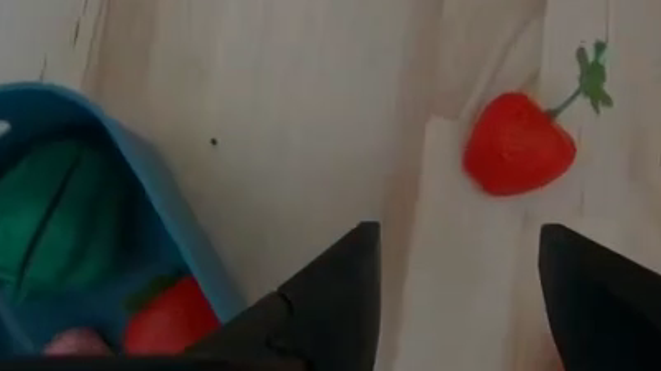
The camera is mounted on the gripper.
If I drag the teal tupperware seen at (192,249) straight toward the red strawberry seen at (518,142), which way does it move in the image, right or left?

Right

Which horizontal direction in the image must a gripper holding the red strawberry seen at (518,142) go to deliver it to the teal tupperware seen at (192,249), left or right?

Left

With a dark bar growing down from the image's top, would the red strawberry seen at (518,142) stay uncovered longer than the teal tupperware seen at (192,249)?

No

